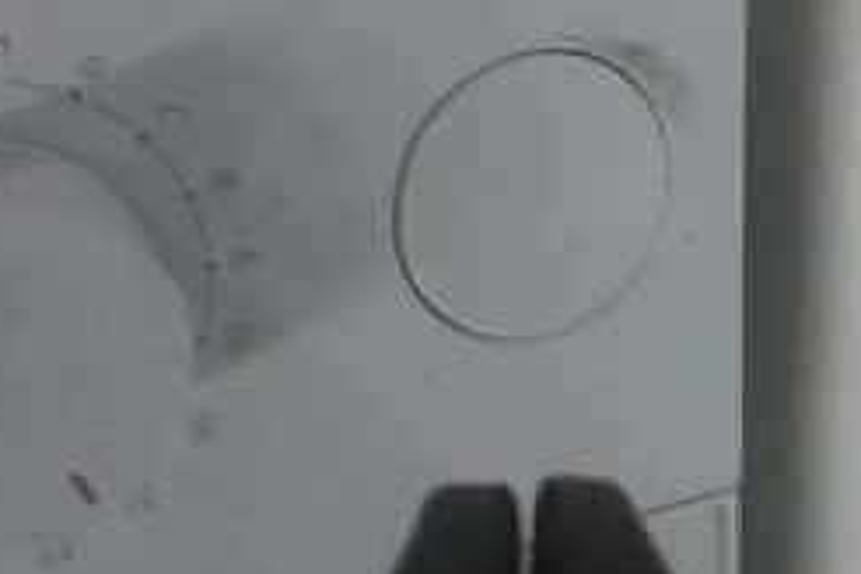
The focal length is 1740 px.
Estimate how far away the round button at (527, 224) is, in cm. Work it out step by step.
Physical size ≈ 3.6 cm
Opposite edges: (502, 342), (565, 48)
Size in pixels = sqrt((565 - 502)^2 + (342 - 48)^2) = 301 px
Distance = focal length * physical size / size in pixels = 1740 * 3.6 / 301 = 20.8 cm
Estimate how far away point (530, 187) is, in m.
0.201
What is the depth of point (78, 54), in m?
0.174
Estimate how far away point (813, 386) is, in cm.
23.8
